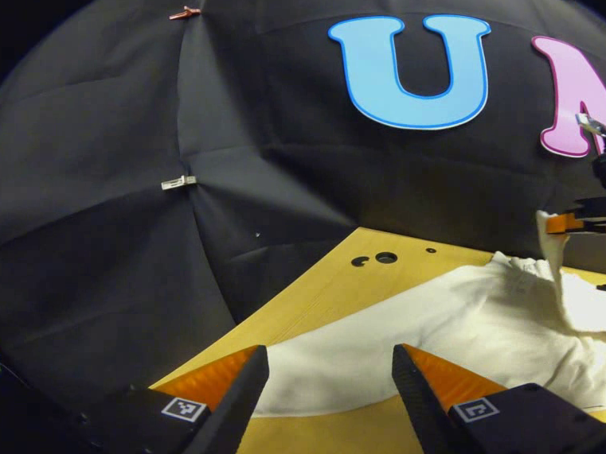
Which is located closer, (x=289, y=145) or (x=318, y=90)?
(x=318, y=90)

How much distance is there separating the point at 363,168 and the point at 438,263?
33.2 cm

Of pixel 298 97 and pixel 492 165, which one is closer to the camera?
pixel 492 165

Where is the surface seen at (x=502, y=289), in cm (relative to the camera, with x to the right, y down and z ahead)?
(41.8, 14.9, 40.3)

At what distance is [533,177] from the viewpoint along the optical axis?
362mm

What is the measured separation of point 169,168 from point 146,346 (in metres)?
0.62

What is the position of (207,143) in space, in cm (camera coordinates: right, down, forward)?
(-29.7, -28.9, 70.5)

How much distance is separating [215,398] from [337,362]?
29.4 cm

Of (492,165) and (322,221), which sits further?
(322,221)

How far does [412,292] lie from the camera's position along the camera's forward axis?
0.47 meters

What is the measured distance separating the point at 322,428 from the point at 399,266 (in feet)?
1.46

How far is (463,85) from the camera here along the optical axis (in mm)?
345

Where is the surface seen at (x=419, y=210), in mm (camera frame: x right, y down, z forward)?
(302, -52, 614)

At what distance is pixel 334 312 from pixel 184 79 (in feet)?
2.80

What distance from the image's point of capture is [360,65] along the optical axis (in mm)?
436

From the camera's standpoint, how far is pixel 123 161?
1.789ft

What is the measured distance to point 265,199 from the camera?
2.552ft

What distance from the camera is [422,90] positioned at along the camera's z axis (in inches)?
15.71

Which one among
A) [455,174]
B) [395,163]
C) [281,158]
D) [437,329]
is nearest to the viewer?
[437,329]

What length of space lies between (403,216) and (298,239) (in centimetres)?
35.0

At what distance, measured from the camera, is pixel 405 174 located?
0.56 meters

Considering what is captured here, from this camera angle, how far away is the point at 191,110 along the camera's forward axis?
65.9 cm

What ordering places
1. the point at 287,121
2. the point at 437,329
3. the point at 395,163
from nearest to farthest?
the point at 437,329 < the point at 395,163 < the point at 287,121
